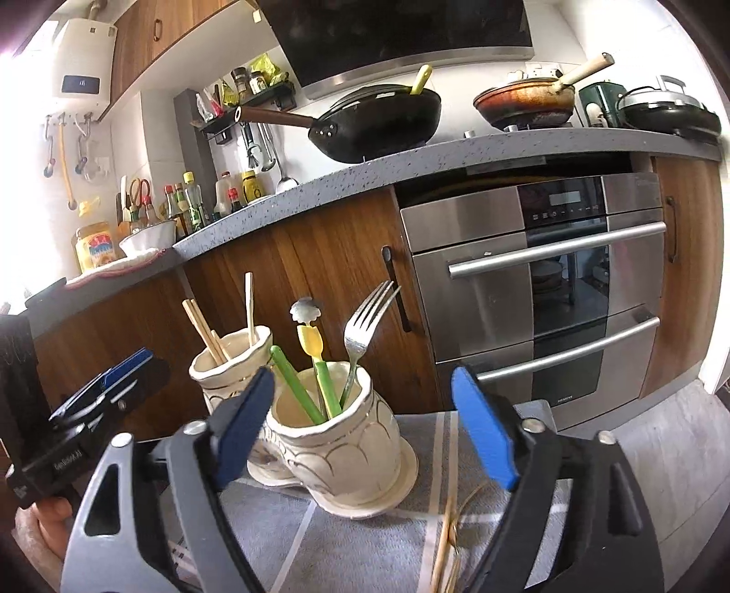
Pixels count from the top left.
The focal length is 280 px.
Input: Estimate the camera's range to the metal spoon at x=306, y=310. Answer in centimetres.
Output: 23 centimetres.
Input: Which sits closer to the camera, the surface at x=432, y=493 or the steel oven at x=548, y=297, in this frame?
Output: The surface at x=432, y=493 is in front.
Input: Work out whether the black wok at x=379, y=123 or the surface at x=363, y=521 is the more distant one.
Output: The black wok at x=379, y=123 lies farther out.
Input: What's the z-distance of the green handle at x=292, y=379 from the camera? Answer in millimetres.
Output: The depth is 207 millimetres.
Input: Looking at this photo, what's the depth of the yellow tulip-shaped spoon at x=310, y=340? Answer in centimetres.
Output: About 21 centimetres.
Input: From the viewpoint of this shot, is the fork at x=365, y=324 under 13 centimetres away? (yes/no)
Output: no
